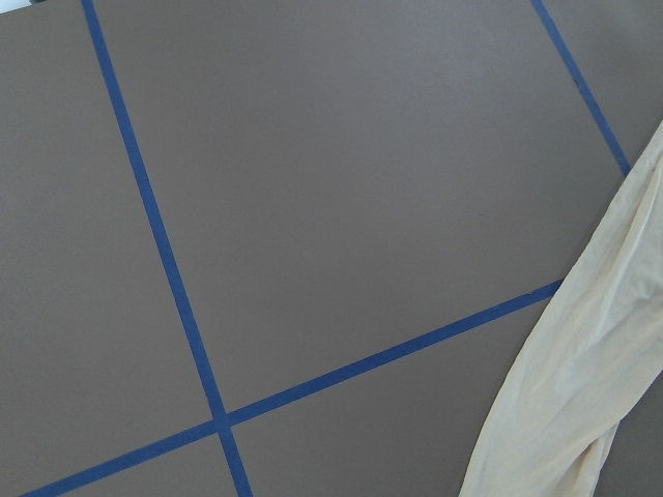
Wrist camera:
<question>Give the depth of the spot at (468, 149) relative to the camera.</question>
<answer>16.7 inches</answer>
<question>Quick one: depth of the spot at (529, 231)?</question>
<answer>16.2 inches</answer>
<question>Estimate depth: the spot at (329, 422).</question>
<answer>14.5 inches</answer>
